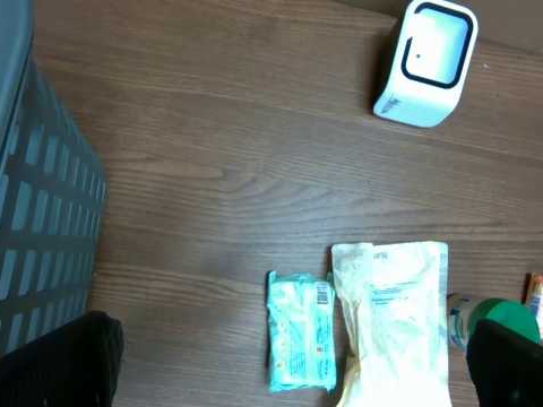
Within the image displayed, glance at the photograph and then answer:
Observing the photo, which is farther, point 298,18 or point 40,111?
point 298,18

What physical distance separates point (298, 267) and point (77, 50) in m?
0.360

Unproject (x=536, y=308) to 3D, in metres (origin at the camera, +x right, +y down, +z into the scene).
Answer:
(0.329, 0.130, 0.433)

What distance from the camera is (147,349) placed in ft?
1.302

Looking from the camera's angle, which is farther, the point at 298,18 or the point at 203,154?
the point at 298,18

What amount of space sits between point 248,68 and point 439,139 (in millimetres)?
264

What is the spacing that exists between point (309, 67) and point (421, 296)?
312 millimetres

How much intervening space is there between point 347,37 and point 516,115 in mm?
260

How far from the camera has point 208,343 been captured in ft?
1.327

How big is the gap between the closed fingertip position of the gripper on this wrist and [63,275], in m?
0.251

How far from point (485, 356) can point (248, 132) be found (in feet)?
1.275

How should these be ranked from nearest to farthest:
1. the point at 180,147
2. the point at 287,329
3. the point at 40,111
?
1. the point at 40,111
2. the point at 287,329
3. the point at 180,147

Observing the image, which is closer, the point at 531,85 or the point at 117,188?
the point at 117,188

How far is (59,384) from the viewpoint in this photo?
0.078 m

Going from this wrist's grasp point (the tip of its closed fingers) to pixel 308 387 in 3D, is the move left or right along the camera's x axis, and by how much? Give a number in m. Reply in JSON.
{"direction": "right", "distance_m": 0.035}

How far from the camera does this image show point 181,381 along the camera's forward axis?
0.396 m

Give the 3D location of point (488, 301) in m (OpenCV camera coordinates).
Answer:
(0.233, 0.105, 0.380)

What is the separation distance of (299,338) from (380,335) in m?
0.088

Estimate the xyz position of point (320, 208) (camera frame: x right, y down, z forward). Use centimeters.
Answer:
(6.0, 0.6, 44.1)

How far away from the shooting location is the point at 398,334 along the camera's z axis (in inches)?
15.54

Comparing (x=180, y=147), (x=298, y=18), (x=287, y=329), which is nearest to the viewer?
(x=287, y=329)

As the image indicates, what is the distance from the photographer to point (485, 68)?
497 millimetres

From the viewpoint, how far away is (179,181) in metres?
0.427

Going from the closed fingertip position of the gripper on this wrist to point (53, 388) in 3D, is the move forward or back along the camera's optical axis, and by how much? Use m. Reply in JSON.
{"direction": "back", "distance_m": 0.019}

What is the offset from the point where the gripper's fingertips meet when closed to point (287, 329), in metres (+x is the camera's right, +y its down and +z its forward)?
(0.013, 0.101, 0.298)

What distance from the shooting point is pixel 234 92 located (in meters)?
0.451

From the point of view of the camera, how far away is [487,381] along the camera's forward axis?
8.4 centimetres
